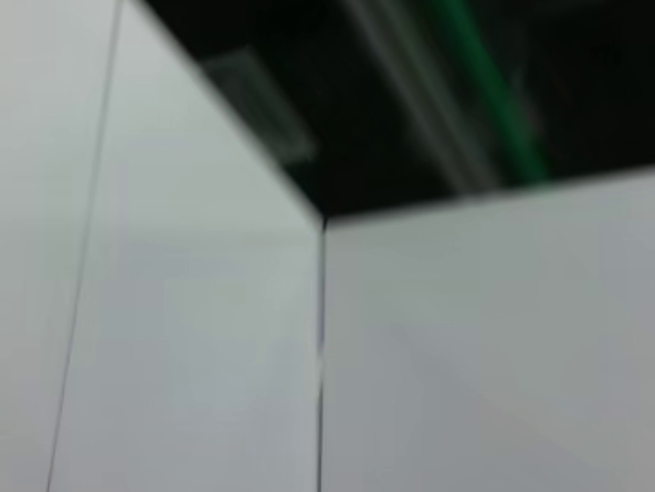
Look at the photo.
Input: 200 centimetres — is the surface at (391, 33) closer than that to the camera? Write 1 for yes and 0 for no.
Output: 0
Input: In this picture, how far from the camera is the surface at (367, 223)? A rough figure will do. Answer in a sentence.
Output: The surface at (367, 223) sits about 120 centimetres away.
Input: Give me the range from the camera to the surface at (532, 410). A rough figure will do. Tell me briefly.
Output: Roughly 104 centimetres.
